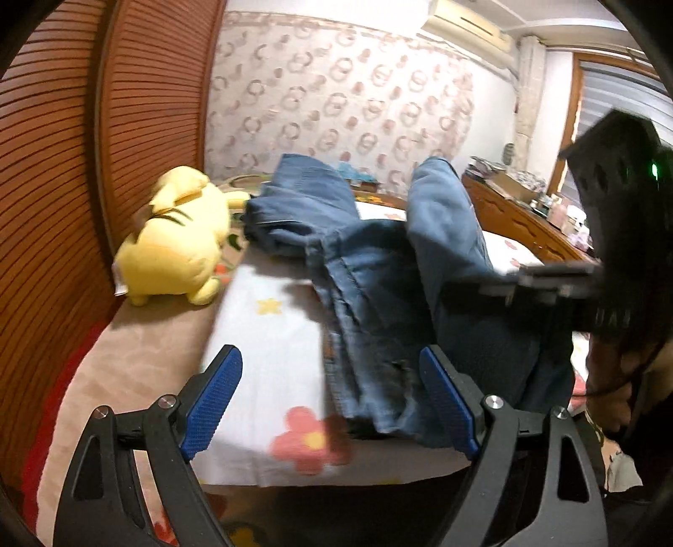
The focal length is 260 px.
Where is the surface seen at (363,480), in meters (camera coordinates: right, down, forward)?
(0.022, 0.133, 0.138)

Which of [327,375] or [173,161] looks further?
[173,161]

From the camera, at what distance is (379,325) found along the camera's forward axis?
0.674ft

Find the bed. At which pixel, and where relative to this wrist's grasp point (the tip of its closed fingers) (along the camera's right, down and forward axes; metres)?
(269, 337), offset (-0.053, 0.012, 0.091)

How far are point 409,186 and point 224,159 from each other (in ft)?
5.297

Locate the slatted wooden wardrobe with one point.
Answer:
(105, 147)

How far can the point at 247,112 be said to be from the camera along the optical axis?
1.658 metres

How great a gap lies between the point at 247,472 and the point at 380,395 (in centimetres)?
10.3

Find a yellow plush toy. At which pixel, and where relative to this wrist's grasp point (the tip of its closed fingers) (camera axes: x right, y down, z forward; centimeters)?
[177, 240], offset (-29.5, -11.8, 30.6)

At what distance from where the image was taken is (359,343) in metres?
0.196

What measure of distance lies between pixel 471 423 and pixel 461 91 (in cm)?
255.2

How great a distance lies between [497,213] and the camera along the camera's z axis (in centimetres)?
166.9

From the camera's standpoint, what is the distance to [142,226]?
1.352 ft

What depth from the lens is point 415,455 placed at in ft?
0.514

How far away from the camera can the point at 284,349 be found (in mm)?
214

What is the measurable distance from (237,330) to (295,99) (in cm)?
205.5

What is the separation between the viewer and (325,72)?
4.997 feet

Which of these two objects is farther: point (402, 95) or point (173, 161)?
point (402, 95)

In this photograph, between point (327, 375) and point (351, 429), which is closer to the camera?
point (351, 429)

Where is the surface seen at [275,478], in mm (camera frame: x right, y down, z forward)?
(-34, 123, 128)
